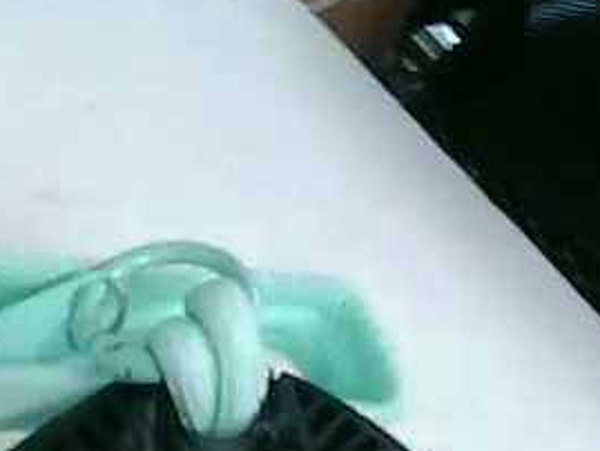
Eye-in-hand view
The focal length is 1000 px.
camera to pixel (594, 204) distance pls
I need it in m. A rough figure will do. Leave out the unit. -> 0.65
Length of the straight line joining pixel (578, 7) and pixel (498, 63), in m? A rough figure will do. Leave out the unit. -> 0.10
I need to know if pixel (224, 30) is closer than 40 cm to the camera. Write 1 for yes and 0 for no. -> 0
